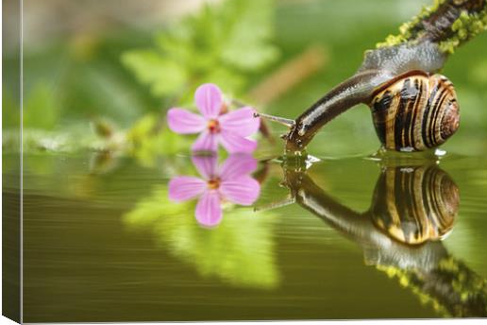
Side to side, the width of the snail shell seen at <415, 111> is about 2 cm.
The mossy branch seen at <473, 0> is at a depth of 32 cm.
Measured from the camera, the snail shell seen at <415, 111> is 32 cm away.
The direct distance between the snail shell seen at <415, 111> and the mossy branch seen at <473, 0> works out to 3 cm.
